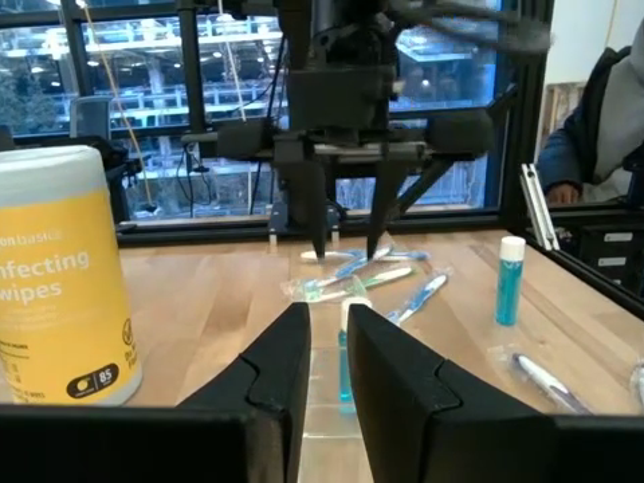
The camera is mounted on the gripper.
Along the approach vector, what's the offset from the TCP to the small blue bottle @ <513, 247>?
roughly 31.7 cm
What forward distance along the gripper's pointing direction separates the fingertips from the yellow cylindrical canister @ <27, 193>?
roughly 18.6 cm
Whether the small blue bottle @ <513, 247> is to the gripper's right. (Y/N)
Y
